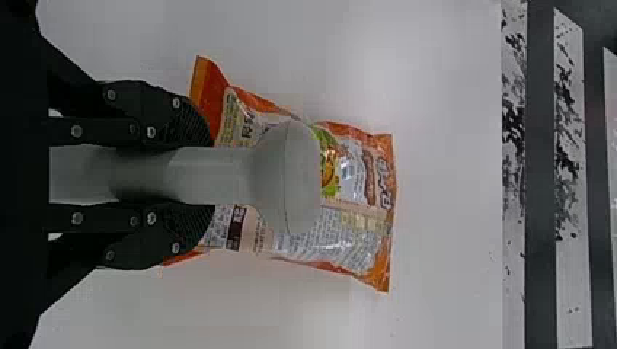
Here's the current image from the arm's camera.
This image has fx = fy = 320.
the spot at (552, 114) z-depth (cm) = 206.8
